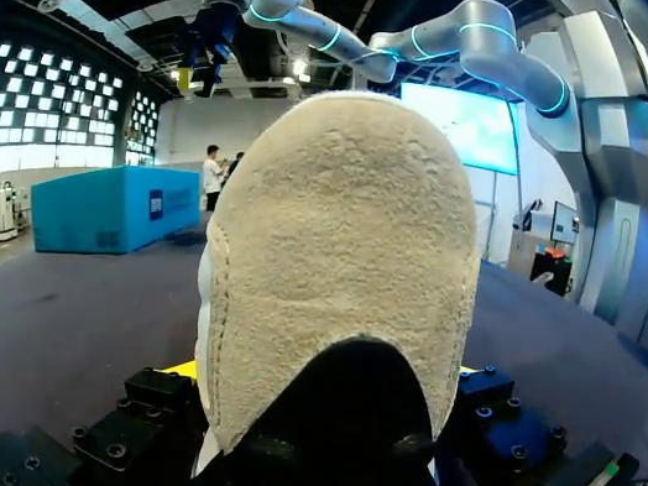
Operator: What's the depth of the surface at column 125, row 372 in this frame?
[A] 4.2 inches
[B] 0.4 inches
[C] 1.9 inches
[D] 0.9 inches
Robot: A
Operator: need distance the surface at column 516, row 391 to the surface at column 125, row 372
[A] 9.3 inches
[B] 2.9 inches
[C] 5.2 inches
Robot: A
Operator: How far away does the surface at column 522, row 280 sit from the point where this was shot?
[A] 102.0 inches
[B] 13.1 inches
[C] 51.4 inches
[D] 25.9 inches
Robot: B
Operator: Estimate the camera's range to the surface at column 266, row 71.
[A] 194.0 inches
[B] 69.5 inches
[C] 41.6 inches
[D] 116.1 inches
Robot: A
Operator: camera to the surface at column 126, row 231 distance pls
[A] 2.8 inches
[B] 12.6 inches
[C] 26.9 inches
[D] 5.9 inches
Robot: B
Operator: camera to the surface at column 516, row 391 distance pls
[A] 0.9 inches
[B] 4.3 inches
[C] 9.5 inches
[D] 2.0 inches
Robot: B
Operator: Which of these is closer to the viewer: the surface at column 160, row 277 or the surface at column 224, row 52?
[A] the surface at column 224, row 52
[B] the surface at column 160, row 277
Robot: B
